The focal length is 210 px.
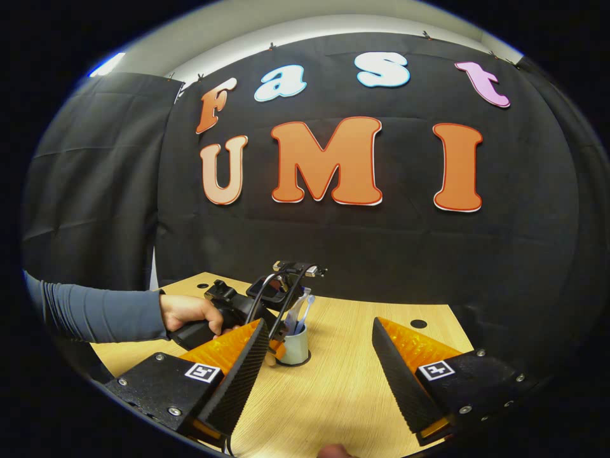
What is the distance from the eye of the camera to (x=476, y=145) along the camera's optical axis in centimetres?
36.2

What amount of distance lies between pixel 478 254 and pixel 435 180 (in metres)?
0.282

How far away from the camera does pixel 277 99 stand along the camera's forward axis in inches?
23.04

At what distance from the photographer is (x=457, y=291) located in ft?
1.552

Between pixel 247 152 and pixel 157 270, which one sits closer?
pixel 247 152

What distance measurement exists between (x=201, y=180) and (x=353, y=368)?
0.953 m

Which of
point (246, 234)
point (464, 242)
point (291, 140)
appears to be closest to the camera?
point (464, 242)

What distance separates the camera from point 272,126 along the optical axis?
2.002ft

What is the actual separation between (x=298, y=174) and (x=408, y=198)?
0.331 meters

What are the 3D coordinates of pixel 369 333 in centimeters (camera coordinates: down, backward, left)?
(30.1, -43.3, -16.0)

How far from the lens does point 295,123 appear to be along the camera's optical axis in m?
0.569

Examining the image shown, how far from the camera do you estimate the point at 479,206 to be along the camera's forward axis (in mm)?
401

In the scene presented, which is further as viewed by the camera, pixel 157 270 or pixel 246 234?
pixel 157 270

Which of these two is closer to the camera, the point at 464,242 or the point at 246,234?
the point at 464,242

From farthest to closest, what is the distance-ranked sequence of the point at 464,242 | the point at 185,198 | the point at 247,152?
1. the point at 185,198
2. the point at 247,152
3. the point at 464,242

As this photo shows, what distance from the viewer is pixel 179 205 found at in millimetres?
833

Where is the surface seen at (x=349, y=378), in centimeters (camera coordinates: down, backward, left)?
(32.5, -28.2, -7.9)

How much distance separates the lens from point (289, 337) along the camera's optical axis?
31.8 cm

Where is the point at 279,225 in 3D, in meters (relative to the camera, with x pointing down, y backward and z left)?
(-0.013, -0.670, 0.084)

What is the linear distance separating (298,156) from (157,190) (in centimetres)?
74.6

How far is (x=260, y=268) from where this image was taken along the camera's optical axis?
2.456 ft

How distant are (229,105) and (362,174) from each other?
0.674 meters

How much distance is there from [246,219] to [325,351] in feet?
1.830
